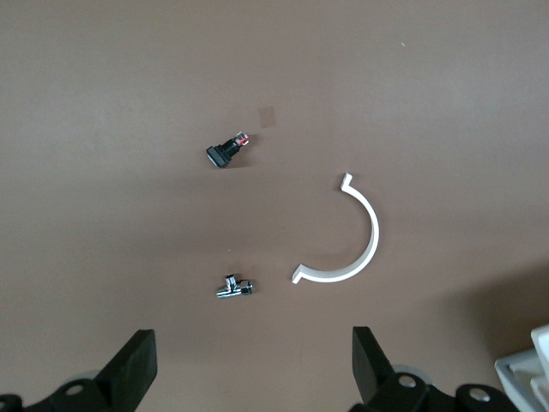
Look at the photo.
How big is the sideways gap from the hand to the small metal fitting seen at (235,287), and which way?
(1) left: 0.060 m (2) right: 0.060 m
1
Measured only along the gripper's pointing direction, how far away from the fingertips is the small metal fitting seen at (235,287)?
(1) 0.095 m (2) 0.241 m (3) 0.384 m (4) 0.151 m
3
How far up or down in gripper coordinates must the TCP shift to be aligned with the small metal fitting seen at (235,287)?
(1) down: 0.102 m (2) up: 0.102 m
1
